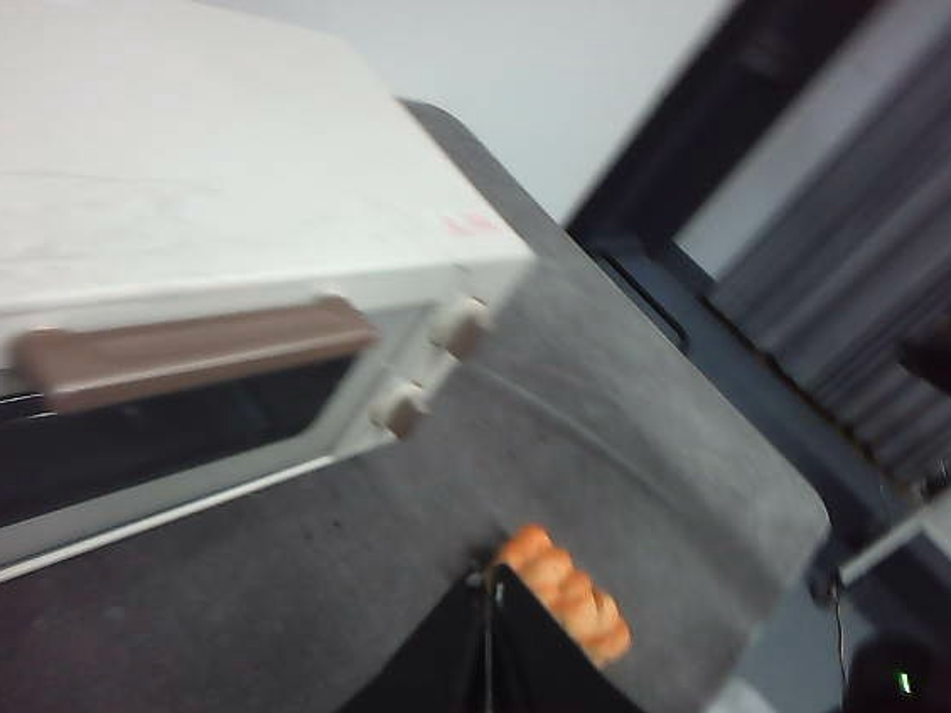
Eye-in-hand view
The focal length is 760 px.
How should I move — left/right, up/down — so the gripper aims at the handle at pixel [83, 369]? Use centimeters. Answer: Left 12.2 cm; up 0.0 cm
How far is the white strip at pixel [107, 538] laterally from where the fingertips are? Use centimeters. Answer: Left 18.7 cm
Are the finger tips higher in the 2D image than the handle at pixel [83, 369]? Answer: No
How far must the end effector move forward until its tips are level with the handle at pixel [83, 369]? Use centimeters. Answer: 11.5 cm
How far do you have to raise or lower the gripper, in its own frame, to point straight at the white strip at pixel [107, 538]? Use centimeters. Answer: Down 12.1 cm
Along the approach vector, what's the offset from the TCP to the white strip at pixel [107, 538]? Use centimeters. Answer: 22.3 cm
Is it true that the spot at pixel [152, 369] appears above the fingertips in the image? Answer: Yes
